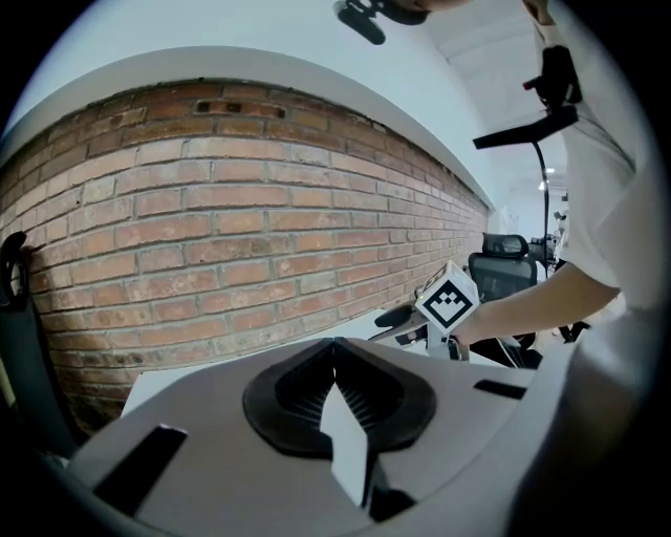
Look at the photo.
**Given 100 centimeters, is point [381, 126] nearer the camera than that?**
Yes.

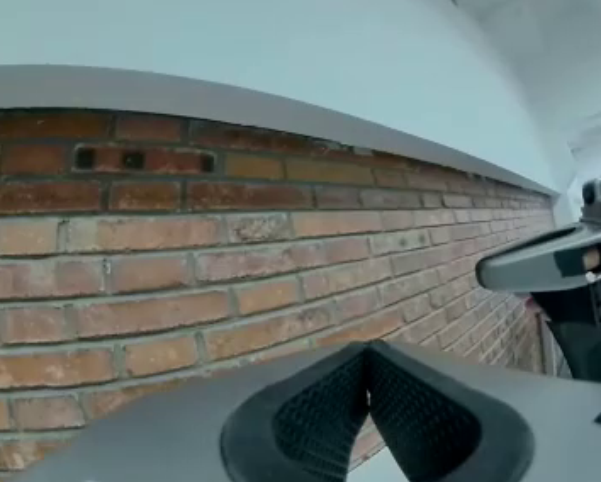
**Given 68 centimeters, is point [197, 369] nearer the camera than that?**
Yes.

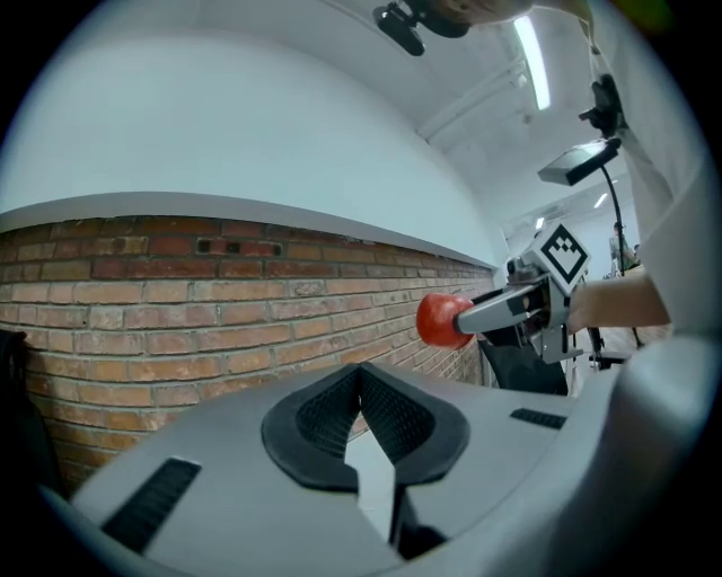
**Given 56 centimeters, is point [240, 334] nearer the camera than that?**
Yes.

